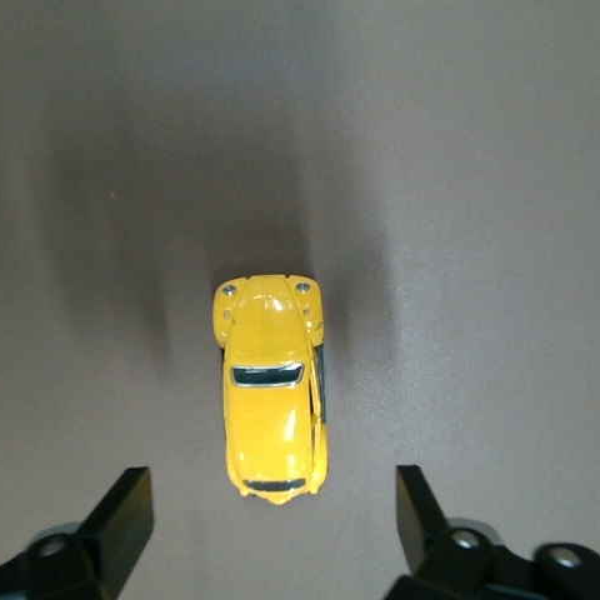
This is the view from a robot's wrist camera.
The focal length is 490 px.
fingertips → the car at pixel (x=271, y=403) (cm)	2.9
